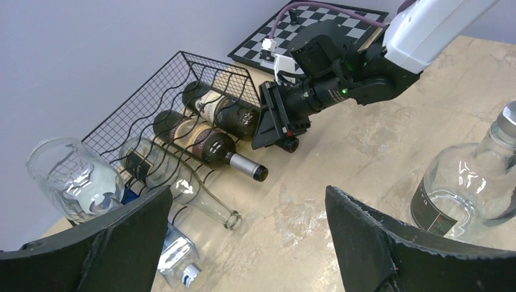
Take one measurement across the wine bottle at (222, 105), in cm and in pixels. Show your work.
Actual span ≈ 6.7 cm
Opposite edges: (213, 123), (228, 94)
Span in the image = sqrt((228 - 213)^2 + (123 - 94)^2) = 33 px
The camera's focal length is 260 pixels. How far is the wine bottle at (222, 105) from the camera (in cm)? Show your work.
Depth = focal length * actual span / span in the image = 260 * 6.7 / 33 = 52.8 cm
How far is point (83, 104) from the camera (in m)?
0.552
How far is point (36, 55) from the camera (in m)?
0.467
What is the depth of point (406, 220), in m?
0.404
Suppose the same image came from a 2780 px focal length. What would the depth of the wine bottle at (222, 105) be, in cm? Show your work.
Depth = focal length * actual span / span in the image = 2780 * 6.7 / 33 = 564.4 cm
